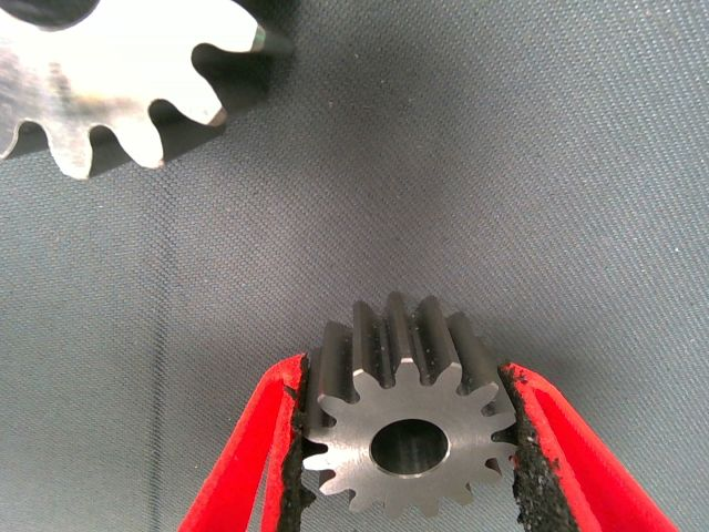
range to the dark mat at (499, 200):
90 mm
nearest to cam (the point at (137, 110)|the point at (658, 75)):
the point at (137, 110)
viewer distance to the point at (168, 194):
87 mm
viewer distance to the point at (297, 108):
81 mm
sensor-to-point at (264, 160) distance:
85 mm
